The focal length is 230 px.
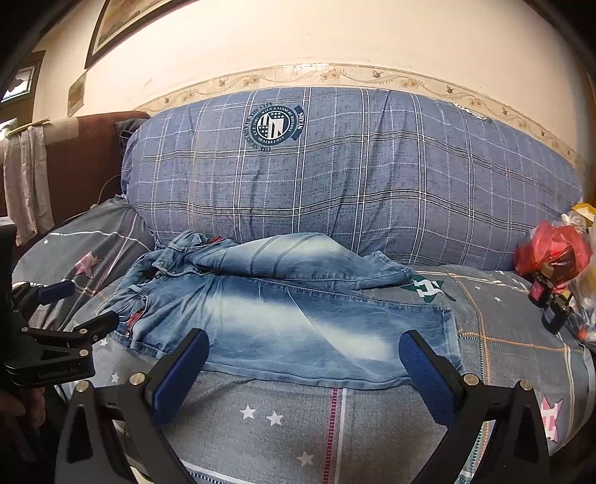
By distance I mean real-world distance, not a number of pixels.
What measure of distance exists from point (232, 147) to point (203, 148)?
9.6 centimetres

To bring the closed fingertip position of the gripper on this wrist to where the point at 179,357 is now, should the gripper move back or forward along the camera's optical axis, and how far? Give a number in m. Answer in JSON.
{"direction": "back", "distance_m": 0.050}

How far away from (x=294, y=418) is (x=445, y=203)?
1.761 feet

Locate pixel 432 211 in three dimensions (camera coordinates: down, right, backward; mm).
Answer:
(-103, 314, -470)

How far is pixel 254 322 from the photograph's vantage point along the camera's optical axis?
293mm

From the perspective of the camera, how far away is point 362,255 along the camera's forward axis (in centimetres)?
52.6

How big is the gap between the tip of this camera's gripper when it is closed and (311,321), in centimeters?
16.5

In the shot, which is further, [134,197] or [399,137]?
[134,197]

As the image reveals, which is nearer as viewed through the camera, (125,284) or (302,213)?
(125,284)

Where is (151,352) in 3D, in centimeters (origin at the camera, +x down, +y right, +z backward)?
(13.2, -20.1, -23.6)

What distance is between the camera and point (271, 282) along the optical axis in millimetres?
378

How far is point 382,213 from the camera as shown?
49.3cm

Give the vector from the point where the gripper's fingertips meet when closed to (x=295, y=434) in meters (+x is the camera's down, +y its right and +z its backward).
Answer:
(0.139, -0.006, -0.041)

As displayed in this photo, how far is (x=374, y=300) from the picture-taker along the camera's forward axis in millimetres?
314

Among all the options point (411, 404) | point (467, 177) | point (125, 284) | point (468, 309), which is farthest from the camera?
point (467, 177)

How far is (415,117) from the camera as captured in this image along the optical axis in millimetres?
462

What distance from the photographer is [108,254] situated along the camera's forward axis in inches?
17.18

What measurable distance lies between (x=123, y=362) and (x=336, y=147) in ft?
1.949

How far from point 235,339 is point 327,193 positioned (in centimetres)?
37.6

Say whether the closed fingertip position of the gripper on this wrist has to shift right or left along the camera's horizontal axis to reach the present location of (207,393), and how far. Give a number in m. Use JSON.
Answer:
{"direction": "left", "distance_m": 0.106}

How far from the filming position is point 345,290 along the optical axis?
35.4cm

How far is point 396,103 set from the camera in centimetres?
46.8

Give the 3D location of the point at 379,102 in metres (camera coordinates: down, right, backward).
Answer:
(-0.398, 0.205, -0.475)

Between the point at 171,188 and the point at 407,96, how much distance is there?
2.384ft

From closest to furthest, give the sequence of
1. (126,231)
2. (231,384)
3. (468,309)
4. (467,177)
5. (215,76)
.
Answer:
1. (231,384)
2. (468,309)
3. (467,177)
4. (126,231)
5. (215,76)

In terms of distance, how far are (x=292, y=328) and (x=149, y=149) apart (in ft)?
2.357

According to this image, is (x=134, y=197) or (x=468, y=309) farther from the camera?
(x=134, y=197)
